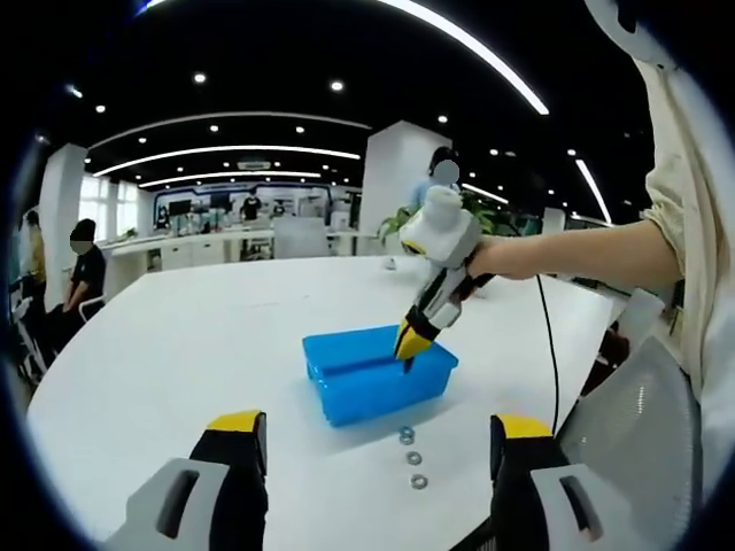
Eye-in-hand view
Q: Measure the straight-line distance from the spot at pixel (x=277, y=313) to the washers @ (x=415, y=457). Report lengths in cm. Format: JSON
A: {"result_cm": 41.3}
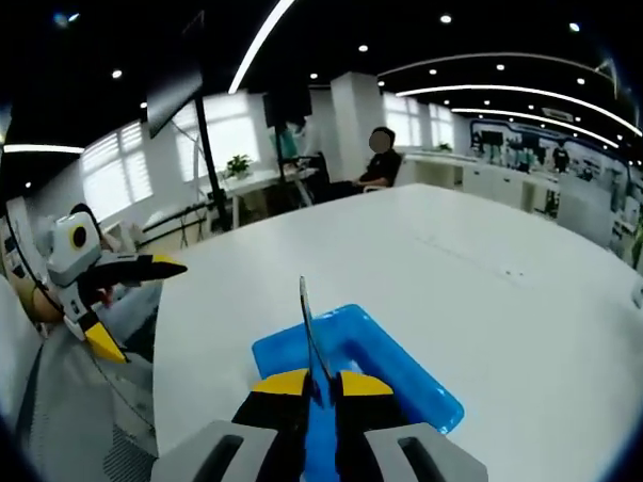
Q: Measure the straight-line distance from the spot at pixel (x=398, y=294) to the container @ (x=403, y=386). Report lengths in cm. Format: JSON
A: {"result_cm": 17.2}
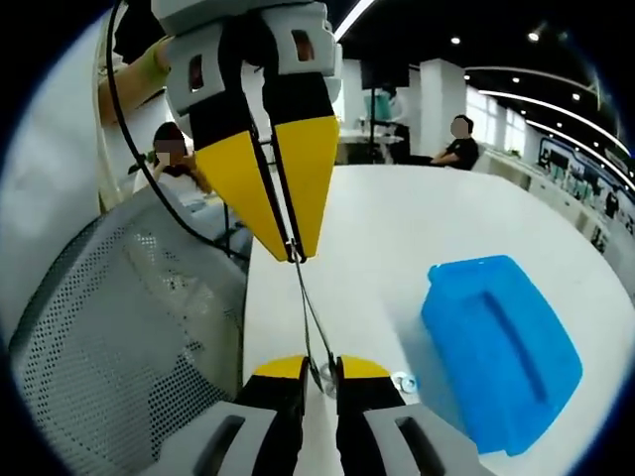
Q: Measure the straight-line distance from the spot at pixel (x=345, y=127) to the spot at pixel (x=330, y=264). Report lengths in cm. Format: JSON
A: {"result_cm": 402.2}
